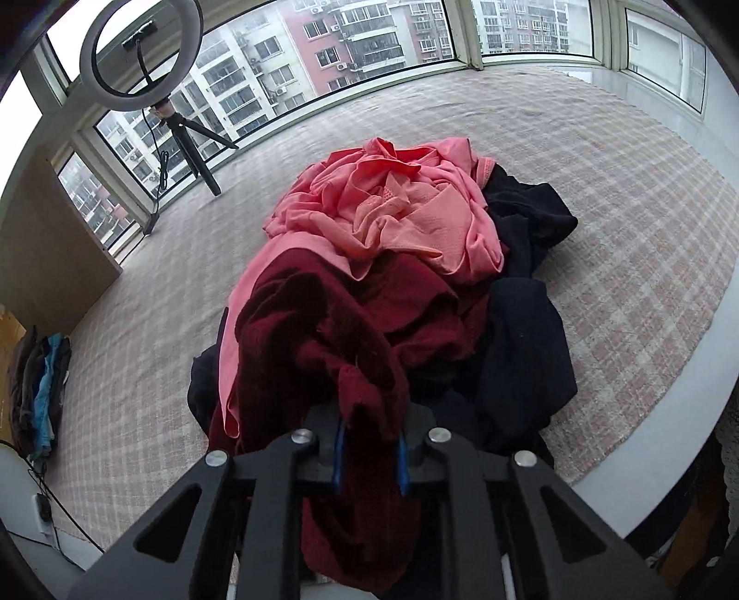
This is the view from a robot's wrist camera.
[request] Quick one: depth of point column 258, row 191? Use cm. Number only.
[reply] 39.3
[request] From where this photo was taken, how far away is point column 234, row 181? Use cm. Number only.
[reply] 45.2
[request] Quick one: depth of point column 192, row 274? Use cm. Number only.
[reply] 33.7
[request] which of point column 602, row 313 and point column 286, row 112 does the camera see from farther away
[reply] point column 286, row 112
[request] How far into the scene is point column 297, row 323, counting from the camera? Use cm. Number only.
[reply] 10.7
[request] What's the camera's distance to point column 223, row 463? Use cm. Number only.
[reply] 6.3
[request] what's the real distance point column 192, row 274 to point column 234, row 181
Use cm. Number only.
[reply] 22.1
